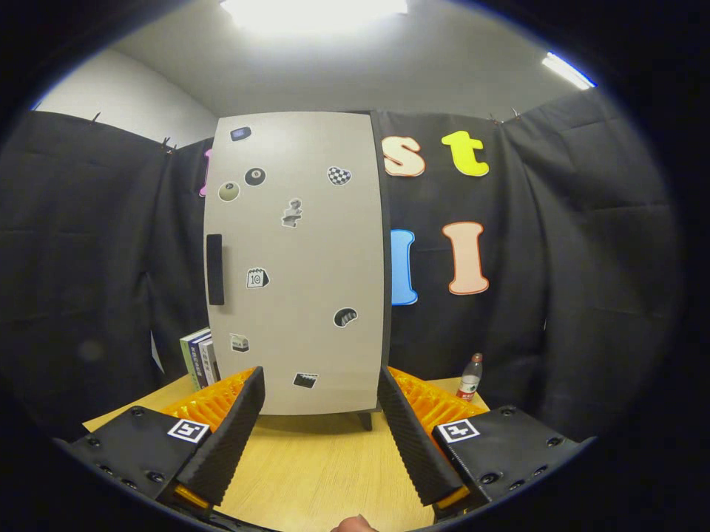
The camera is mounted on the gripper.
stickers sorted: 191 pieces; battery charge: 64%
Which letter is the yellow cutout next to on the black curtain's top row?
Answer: The letter s
Which is at less depth: the small bottle @ x=470, y=377 or the dark handle @ x=215, y=269?
Answer: the dark handle
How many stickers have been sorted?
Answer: 191 pieces
How far away from the viewer does point x=442, y=165 sit (inches)?
Answer: 35.0 inches
What's the camera's distance to point x=186, y=211 (inches)?
Answer: 39.5 inches
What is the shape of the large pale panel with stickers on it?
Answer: An upright rectangle
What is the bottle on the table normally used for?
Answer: Holding a liquid
